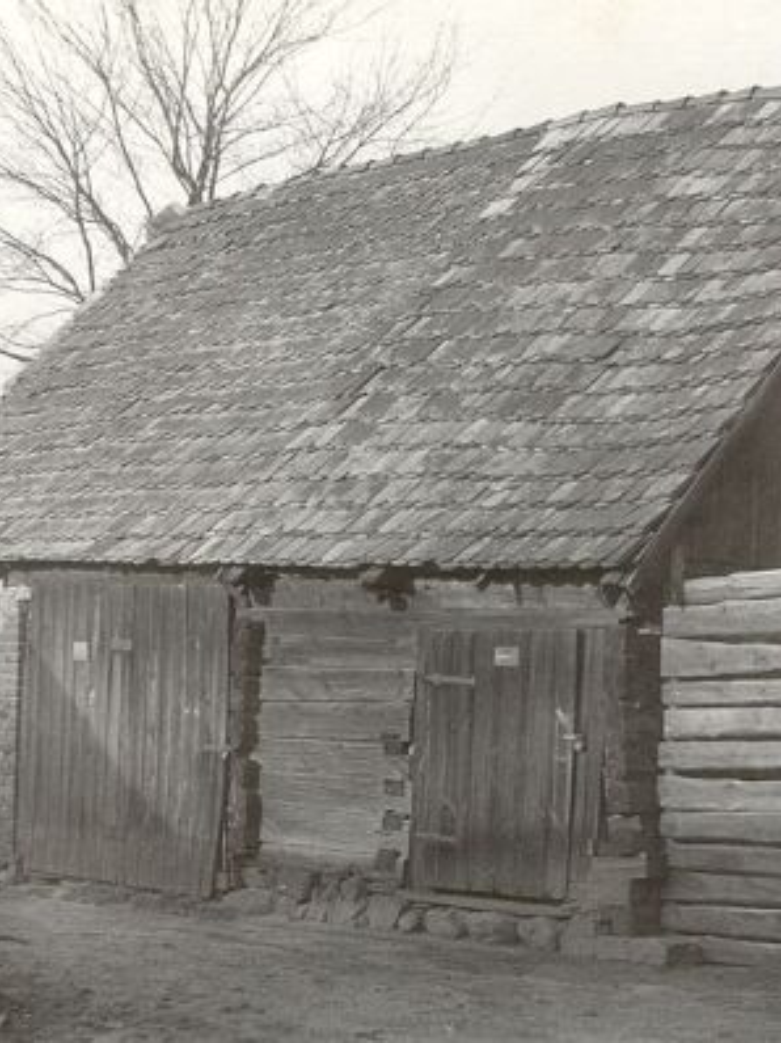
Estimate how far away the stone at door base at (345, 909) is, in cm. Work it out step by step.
Edge pixels: (319, 906), (371, 906)
True size: about 38.1 cm
Size in the image = 371 - 319 = 52 px
Focal length: about 1890 px
Distance = focal length * true size / size in the image = 1890 * 38.1 / 52 = 1384.8 cm
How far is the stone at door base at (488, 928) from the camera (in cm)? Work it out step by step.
Edge pixels: (466, 927), (517, 929)
True size: about 35.5 cm
Size in the image = sqrt((517 - 466)^2 + (929 - 927)^2) = 51 px
Distance = focal length * true size / size in the image = 1890 * 35.5 / 51 = 1315.6 cm
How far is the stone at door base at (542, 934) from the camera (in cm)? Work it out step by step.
Edge pixels: (516, 931), (562, 931)
True size: about 30.8 cm
Size in the image = 562 - 516 = 46 px
Distance = focal length * true size / size in the image = 1890 * 30.8 / 46 = 1265.5 cm
